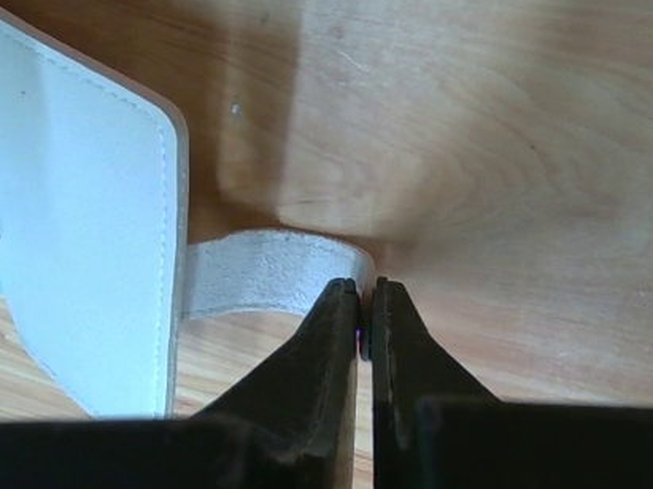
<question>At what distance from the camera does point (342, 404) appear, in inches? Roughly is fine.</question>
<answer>It's about 3 in away.</answer>
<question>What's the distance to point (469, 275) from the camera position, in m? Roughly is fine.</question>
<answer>0.15 m.</answer>
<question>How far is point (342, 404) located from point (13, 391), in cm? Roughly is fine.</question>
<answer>Straight line: 21 cm.</answer>
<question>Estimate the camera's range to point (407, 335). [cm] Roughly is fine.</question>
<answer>Roughly 11 cm from the viewpoint.</answer>
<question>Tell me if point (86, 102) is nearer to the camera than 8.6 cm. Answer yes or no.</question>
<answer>No.</answer>
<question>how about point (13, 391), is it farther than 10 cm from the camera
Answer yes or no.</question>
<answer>Yes.</answer>
